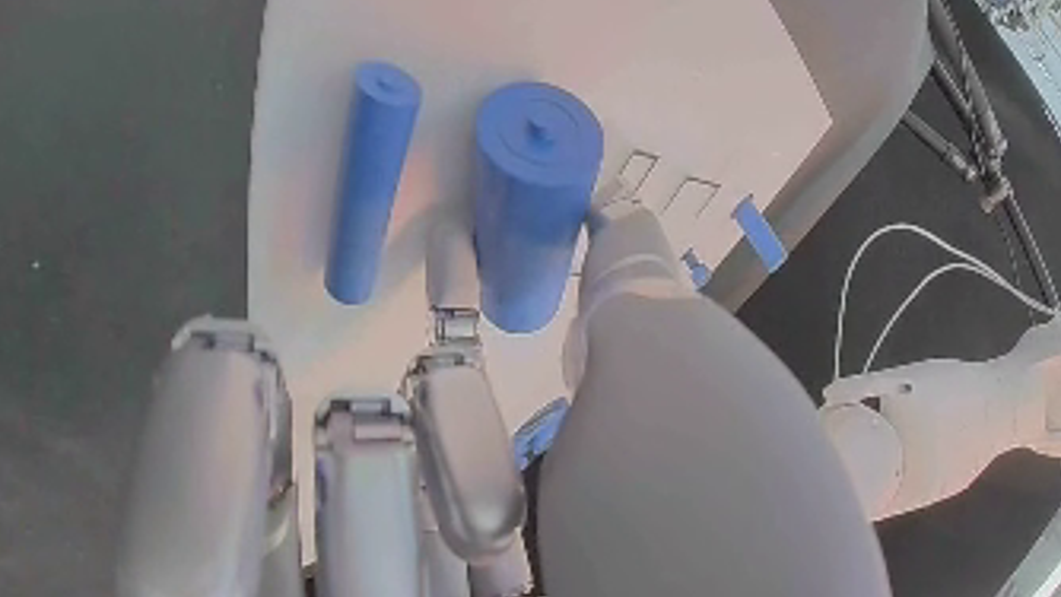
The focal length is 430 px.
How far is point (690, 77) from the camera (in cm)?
14.4
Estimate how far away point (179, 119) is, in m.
0.062
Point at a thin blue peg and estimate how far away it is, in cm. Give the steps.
Location: (373, 179)
Opposite edges: (348, 304), (392, 64)
Size in pixels = sqrt((392 - 348)**2 + (304 - 64)**2) = 244 px
Actual size ~ 5.0 cm
Distance from the camera = focal length * actual size / size in pixels = 430 * 5.0 / 244 = 8.8 cm
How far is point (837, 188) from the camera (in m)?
0.560
